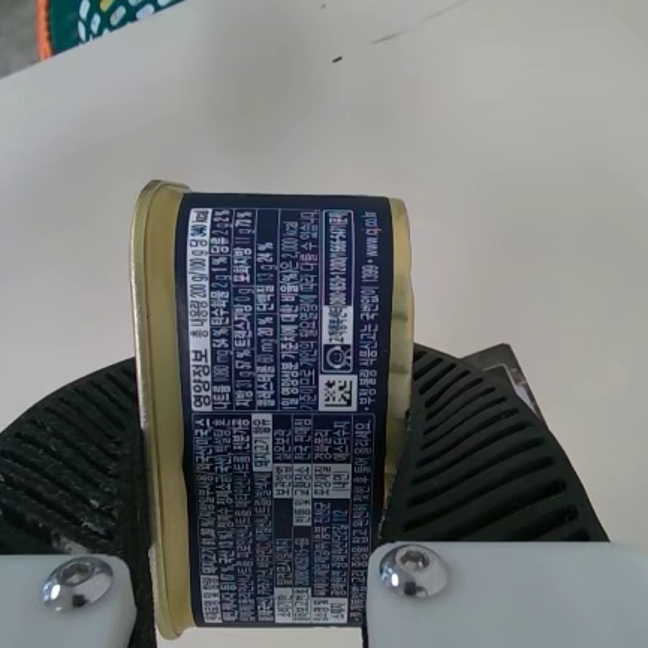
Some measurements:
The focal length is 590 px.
(1) How far is the can from me, looking through this camera?
Solution: 4 inches
(2) Grasp planning: width of the can?
Solution: 2 inches
(3) Measure longest side of the can.
Solution: 3 inches
